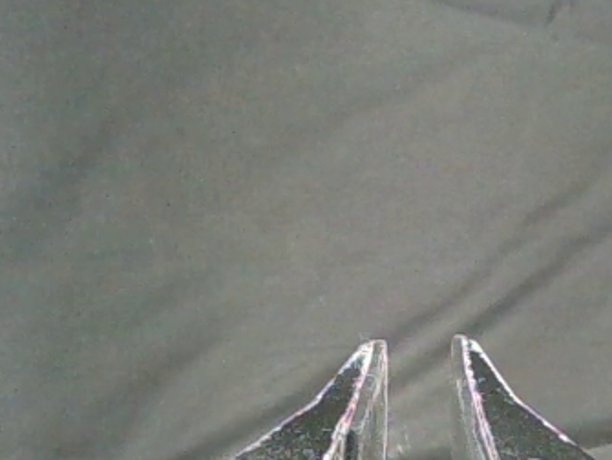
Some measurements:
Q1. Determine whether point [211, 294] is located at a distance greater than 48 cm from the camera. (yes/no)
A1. no

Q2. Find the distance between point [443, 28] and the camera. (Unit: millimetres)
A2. 302 mm.

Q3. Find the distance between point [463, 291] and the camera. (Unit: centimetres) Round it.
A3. Roughly 35 cm from the viewpoint.

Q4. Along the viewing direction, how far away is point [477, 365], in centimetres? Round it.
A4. It's about 13 cm away.

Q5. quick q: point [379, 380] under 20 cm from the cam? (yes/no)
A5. yes

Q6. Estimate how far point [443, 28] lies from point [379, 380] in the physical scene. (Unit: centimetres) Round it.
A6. My estimate is 20 cm.

